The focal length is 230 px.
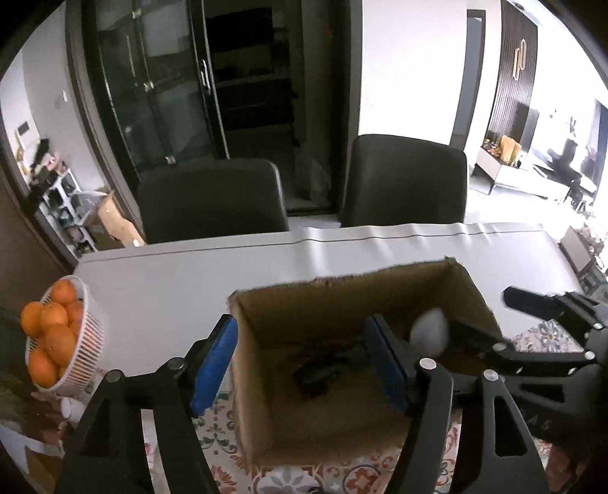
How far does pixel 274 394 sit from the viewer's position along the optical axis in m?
0.255

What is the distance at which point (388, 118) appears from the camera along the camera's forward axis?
1.000 meters

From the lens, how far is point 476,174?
6.593 ft

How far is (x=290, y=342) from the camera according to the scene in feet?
0.911

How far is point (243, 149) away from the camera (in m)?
2.350

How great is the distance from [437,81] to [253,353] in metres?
1.394

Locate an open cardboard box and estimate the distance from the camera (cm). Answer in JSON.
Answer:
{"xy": [342, 293], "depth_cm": 21.4}

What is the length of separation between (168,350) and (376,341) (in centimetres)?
34.1

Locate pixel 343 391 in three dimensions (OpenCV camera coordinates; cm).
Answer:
(5.2, 16.5, 25.5)

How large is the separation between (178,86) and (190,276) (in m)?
1.128

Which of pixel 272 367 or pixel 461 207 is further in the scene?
pixel 461 207

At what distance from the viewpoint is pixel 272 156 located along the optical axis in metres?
2.181

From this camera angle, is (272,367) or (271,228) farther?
(271,228)

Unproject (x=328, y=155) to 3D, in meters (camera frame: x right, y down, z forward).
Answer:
(0.175, -0.654, 1.378)

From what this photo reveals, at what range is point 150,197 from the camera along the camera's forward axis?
45.7 cm

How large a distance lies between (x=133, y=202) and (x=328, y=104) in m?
1.444

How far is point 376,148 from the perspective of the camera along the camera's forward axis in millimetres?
536

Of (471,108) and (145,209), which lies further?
(471,108)
